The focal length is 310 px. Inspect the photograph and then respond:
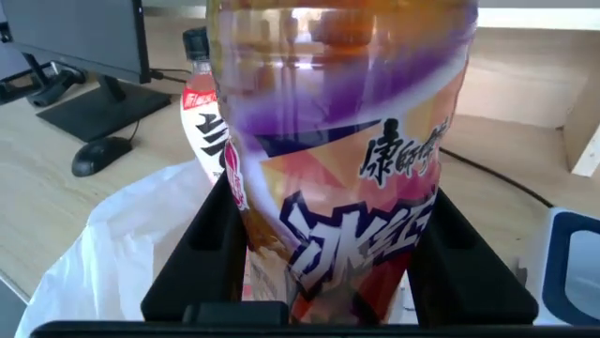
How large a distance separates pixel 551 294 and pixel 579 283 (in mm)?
20

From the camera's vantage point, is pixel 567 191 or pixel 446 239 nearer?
pixel 446 239

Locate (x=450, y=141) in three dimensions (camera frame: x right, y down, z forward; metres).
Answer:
(0.204, -0.038, 0.420)

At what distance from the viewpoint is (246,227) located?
0.09m

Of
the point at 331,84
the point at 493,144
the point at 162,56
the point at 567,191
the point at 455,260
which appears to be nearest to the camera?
the point at 331,84

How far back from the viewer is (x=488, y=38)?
396 millimetres

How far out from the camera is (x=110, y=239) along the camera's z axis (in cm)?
23.4

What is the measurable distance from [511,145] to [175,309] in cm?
45.5

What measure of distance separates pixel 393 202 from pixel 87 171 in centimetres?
48.5

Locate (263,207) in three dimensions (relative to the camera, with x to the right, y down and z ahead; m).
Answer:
(-0.009, 0.009, 0.073)

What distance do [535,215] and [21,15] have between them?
911 mm

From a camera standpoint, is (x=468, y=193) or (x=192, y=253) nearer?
(x=192, y=253)

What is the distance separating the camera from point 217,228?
0.294 ft

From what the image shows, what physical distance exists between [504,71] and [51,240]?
1.964 ft

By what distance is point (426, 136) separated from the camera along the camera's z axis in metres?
0.06

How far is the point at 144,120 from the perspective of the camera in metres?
0.54

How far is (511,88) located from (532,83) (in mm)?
24

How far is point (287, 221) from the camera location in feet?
0.24

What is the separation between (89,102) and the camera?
1.976 feet

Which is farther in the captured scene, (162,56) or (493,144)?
(162,56)

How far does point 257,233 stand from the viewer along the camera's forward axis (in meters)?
0.08

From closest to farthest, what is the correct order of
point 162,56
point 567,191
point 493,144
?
point 567,191
point 493,144
point 162,56

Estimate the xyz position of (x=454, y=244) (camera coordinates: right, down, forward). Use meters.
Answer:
(0.041, 0.020, 0.083)
